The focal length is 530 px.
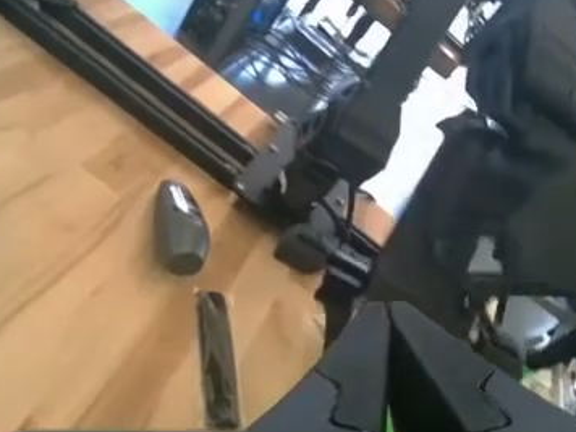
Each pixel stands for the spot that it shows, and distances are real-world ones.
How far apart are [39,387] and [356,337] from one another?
337mm

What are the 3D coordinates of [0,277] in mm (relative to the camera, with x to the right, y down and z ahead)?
(-203, 44, 393)

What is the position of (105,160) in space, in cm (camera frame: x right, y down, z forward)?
(-17.2, -5.2, 52.4)

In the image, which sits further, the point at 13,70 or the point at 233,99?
the point at 233,99

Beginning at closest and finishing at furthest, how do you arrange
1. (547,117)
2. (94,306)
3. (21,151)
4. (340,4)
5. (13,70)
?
(547,117) → (94,306) → (21,151) → (13,70) → (340,4)

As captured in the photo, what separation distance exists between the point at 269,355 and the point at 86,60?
0.365m

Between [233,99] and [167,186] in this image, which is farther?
[233,99]

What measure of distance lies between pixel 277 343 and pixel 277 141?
27.8cm

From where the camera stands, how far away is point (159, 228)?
1.587ft

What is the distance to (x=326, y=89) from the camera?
2641 mm

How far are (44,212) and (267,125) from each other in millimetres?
352

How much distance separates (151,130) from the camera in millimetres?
590

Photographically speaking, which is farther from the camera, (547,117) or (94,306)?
(94,306)

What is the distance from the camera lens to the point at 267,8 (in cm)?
239.3

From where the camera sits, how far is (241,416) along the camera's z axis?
42.0 centimetres

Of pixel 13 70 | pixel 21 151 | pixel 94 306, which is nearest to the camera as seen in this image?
pixel 94 306

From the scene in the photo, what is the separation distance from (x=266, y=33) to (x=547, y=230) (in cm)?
258.0

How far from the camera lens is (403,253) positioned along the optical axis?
326mm

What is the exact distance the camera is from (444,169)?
0.324 meters

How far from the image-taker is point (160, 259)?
0.475 m

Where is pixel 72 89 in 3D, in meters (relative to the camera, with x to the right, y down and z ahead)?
(-0.217, -0.128, 0.562)

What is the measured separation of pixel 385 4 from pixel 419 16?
120.8 cm

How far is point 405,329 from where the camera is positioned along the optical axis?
3.43 inches
